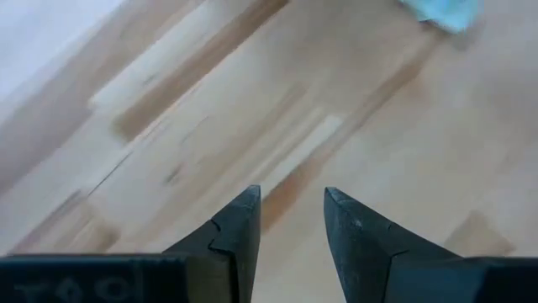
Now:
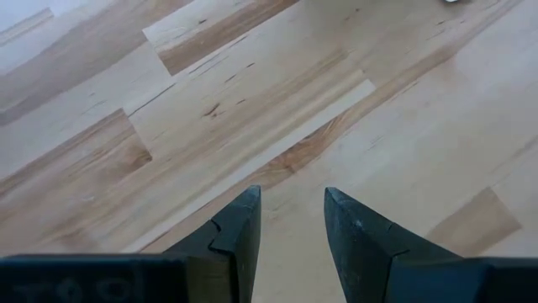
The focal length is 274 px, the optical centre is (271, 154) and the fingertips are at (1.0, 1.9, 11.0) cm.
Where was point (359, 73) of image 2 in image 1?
[321, 108]
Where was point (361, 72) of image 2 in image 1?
[323, 107]
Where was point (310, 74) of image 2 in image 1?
[272, 116]
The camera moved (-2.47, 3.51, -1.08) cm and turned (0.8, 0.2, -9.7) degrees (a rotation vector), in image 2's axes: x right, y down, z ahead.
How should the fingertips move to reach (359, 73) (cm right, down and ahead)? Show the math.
Same point in image 1: (321, 108)
Lens distortion: small
With the camera's turn undone = (321, 108) rotated by (-0.8, -0.2, 9.7) degrees = (327, 121)
Parallax in y = 121 − 73 = 48 px
Pixels from centre = 121 − 154 = -33 px
Depth = (focal length × move down − pixels from centre × move ahead) / parallax = (274 × 3.51 − (-33) × (-1.08)) / 48 = (961.74 − 35.64) / 48 = 926.1 / 48 = 19.3 cm
Right of the camera = (x − centre x) × depth / focal length = (359 − 271) × 19.3 / 274 = 6.2 cm
Down from the camera = (y − centre y) × depth / focal length = (73 − 154) × 19.3 / 274 = -5.7 cm
Offset = (right, down, depth) − fingertips = (6.2, -5.7, 19.3) − (1.0, 1.9, 11.0) = (5.2, -7.6, 8.3) cm
Would closing now pinch that exact spot? no
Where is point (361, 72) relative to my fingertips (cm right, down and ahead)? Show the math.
Same point in image 1: (323, 107)
Lens distortion: small
With the camera's turn undone = (323, 107) rotated by (-0.8, -0.2, 9.7) degrees = (329, 120)
Parallax in y = 120 − 72 = 48 px
Pixels from centre = 120 − 154 = -34 px
Depth = (focal length × move down − pixels from centre × move ahead) / parallax = (274 × 3.51 − (-34) × (-1.08)) / 48 = (961.74 − 36.72) / 48 = 925.02 / 48 = 19.3 cm
Right of the camera = (x − centre x) × depth / focal length = (361 − 271) × 19.3 / 274 = 6.3 cm
Down from the camera = (y − centre y) × depth / focal length = (72 − 154) × 19.3 / 274 = -5.8 cm
Offset = (right, down, depth) − fingertips = (6.3, -5.8, 19.3) − (1.0, 1.9, 11.0) = (5.3, -7.7, 8.3) cm
Would closing now pinch that exact spot? no
